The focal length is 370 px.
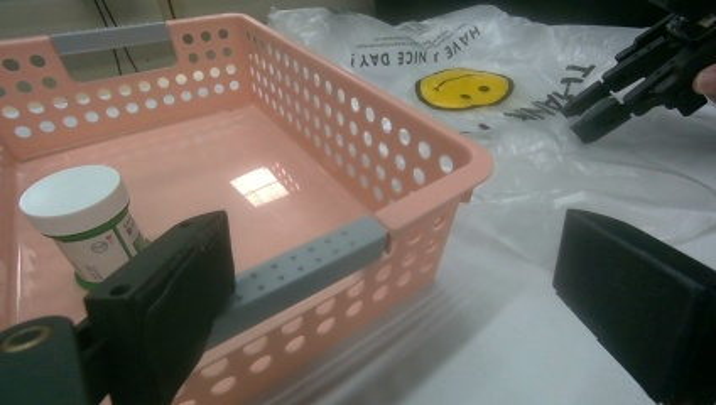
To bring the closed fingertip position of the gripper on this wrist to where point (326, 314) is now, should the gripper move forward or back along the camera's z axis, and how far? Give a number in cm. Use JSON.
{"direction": "forward", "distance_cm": 3.9}

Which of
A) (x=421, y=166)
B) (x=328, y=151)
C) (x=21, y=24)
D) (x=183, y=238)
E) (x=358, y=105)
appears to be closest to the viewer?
(x=183, y=238)

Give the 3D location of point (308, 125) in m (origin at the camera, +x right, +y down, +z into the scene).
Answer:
(-0.038, -0.059, 0.280)

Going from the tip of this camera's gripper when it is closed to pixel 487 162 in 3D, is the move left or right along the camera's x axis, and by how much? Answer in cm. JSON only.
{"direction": "right", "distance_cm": 4.4}

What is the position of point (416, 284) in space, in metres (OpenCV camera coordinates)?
(0.030, 0.042, 0.191)

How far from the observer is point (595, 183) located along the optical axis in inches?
11.01

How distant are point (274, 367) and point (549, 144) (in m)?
0.288

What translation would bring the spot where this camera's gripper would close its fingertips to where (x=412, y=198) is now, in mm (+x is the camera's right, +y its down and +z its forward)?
(10, -9, 19)

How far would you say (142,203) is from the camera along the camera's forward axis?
25.1cm

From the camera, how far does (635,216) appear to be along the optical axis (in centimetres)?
25.1

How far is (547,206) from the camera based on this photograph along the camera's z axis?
257 mm

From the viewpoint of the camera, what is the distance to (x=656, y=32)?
0.304 metres

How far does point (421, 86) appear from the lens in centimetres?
39.5

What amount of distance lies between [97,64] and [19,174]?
4.033ft

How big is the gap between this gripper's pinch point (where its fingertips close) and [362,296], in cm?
5.8

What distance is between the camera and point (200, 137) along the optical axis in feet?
1.038

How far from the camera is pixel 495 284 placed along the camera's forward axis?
8.17 inches

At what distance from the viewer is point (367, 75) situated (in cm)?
39.0

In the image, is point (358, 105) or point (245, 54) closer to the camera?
point (358, 105)

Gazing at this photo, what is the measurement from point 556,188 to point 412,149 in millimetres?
149

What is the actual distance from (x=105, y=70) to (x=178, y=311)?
1.528m

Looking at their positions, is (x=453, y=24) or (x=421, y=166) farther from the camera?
(x=453, y=24)

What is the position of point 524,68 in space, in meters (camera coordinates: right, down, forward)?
(0.198, -0.160, 0.434)

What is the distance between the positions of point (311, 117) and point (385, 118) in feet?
0.285

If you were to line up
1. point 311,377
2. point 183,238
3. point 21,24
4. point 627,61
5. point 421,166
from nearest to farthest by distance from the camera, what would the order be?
point 183,238 → point 311,377 → point 421,166 → point 627,61 → point 21,24

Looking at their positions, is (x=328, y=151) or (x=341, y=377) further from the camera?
(x=328, y=151)

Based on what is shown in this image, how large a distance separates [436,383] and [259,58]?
0.284m
